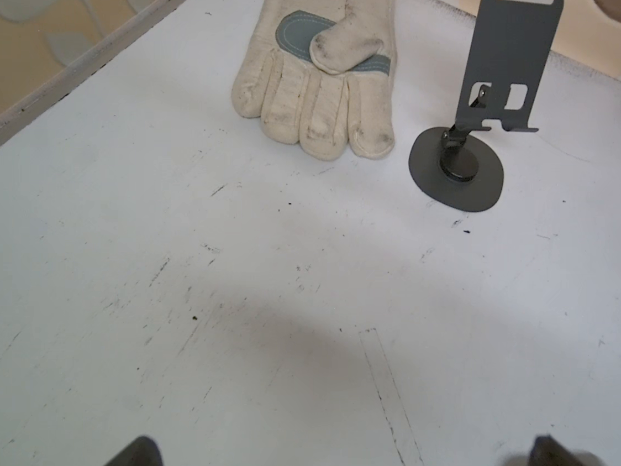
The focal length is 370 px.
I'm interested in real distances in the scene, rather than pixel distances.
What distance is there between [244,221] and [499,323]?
0.19 m

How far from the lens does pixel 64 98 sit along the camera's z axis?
12.23 inches

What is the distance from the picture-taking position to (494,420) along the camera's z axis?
8.31 inches

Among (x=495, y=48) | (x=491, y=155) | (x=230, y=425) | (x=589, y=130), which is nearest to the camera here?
(x=230, y=425)

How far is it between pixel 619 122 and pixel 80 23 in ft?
1.76

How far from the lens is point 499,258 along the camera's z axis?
0.27 meters

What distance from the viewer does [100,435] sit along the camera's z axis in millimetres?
201

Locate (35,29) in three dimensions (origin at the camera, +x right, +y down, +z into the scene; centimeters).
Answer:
(-23.1, -16.2, 34.6)

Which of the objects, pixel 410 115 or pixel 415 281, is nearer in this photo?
pixel 415 281

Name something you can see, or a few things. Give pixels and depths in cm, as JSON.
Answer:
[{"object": "thin grey metal stand", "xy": [515, 32], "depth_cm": 23.1}, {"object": "cream work glove", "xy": [322, 83], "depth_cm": 31.9}]

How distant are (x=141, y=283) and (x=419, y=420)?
18.7 cm

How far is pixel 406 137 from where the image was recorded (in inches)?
12.56

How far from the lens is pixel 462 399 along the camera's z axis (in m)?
0.22

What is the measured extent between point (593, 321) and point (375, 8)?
0.33 m

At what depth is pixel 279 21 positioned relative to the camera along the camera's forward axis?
36.3 cm

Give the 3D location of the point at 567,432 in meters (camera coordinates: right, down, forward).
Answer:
(0.159, 0.115, 0.210)

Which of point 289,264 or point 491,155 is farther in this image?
point 491,155

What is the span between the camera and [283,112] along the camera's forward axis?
29.6cm
